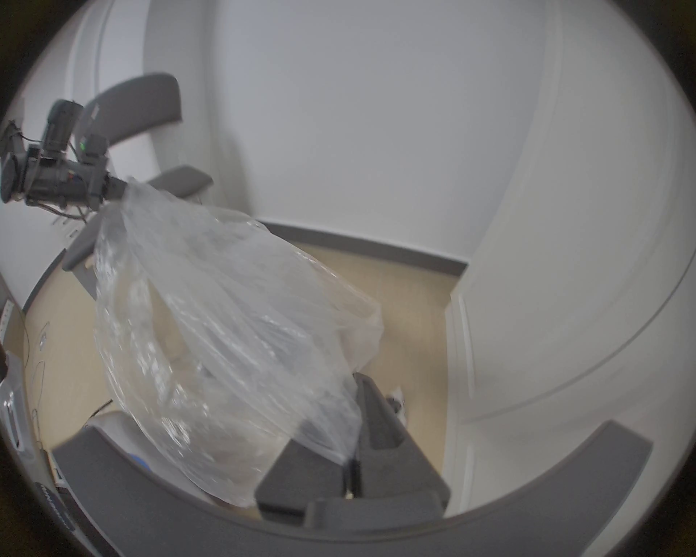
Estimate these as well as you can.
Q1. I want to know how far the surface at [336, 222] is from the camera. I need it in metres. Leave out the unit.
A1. 0.759

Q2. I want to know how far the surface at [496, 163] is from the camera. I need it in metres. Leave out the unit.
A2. 0.437

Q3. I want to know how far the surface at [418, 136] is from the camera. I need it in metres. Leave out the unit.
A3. 0.465

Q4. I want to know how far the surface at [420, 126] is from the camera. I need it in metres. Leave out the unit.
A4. 0.442

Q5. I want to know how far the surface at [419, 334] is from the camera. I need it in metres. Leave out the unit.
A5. 0.579

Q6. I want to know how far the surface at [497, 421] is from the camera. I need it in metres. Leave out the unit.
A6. 0.215

